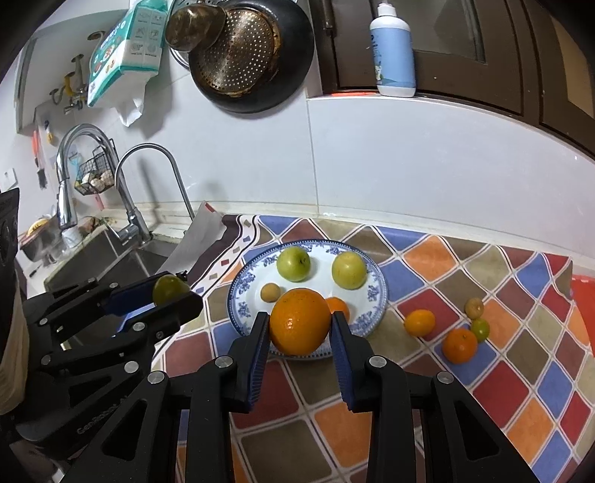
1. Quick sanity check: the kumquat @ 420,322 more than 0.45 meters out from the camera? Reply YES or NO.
NO
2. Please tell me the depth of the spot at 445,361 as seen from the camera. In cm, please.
The spot at 445,361 sits about 19.7 centimeters away.
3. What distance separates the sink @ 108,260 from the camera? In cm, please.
That's 52.4 centimeters.
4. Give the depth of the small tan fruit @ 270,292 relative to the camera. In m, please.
Roughly 0.302 meters from the viewpoint.
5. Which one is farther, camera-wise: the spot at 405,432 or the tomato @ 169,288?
I'd go with the tomato @ 169,288.
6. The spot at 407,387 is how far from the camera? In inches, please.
That's 2.3 inches.
